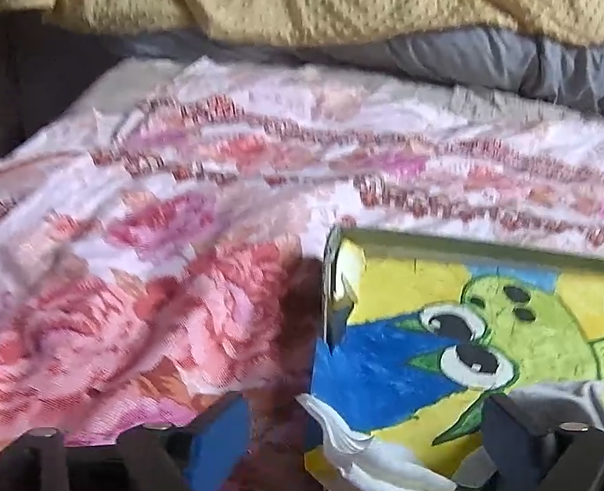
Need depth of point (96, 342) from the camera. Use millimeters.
323 millimeters
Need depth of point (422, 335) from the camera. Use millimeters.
376 millimeters
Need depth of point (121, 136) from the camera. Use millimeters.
612 millimeters
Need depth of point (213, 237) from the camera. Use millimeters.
441 millimeters
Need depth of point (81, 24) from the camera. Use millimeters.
961 millimeters
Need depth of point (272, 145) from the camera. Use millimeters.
626 millimeters
